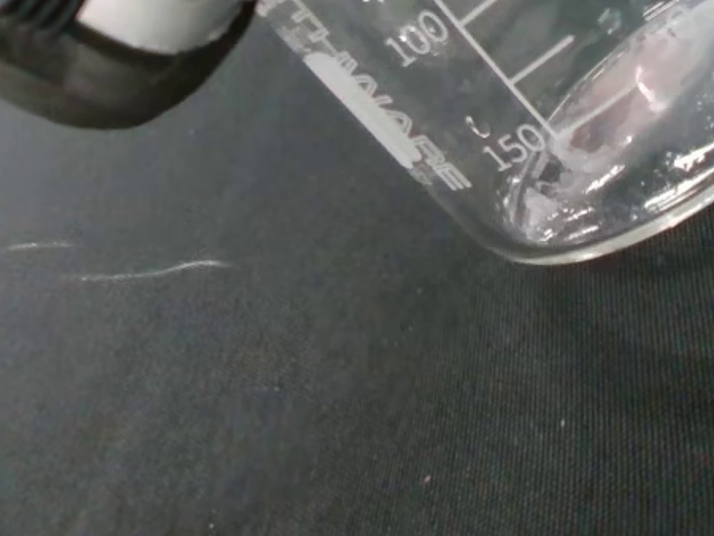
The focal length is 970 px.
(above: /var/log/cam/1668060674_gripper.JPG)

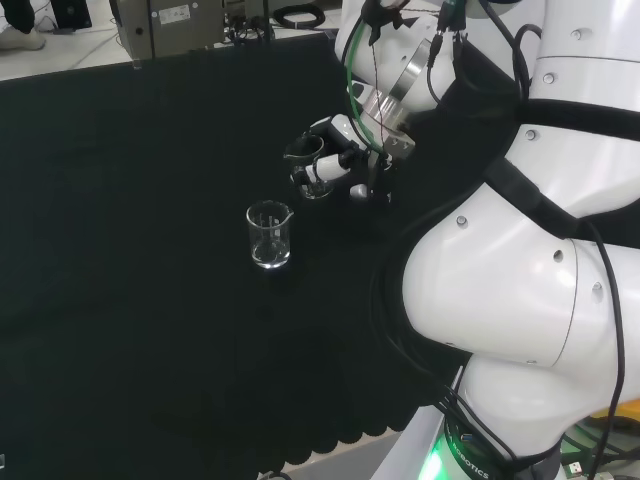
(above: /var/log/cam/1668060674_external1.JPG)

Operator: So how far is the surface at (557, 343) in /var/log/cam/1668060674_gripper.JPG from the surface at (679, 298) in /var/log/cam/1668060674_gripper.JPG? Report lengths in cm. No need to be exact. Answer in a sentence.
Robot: Measured in 3D, the distance from the surface at (557, 343) in /var/log/cam/1668060674_gripper.JPG to the surface at (679, 298) in /var/log/cam/1668060674_gripper.JPG is 2 centimeters.
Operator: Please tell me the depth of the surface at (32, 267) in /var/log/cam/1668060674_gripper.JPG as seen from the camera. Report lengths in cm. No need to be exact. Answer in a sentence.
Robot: The camera's distance to the surface at (32, 267) in /var/log/cam/1668060674_gripper.JPG comes out to 28 centimeters.
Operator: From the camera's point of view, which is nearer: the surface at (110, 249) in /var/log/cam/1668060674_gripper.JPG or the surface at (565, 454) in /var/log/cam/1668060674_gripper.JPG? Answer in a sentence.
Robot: Weighing the surface at (110, 249) in /var/log/cam/1668060674_gripper.JPG against the surface at (565, 454) in /var/log/cam/1668060674_gripper.JPG for camera distance, the nearer is the surface at (565, 454) in /var/log/cam/1668060674_gripper.JPG.
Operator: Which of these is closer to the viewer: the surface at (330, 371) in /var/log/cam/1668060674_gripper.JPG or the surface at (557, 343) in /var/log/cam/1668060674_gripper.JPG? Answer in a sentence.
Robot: Looking at the surface at (330, 371) in /var/log/cam/1668060674_gripper.JPG and the surface at (557, 343) in /var/log/cam/1668060674_gripper.JPG, what sits nearer the lens is the surface at (557, 343) in /var/log/cam/1668060674_gripper.JPG.
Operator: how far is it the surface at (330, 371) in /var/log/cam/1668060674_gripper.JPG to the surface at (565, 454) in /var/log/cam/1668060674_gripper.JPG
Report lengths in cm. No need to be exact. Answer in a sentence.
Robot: The surface at (330, 371) in /var/log/cam/1668060674_gripper.JPG and the surface at (565, 454) in /var/log/cam/1668060674_gripper.JPG sit about 5 centimeters from each other.
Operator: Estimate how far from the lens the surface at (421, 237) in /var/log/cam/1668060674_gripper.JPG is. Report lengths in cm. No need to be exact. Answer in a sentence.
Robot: As far as I can tell, the surface at (421, 237) in /var/log/cam/1668060674_gripper.JPG is 18 centimeters from the camera.
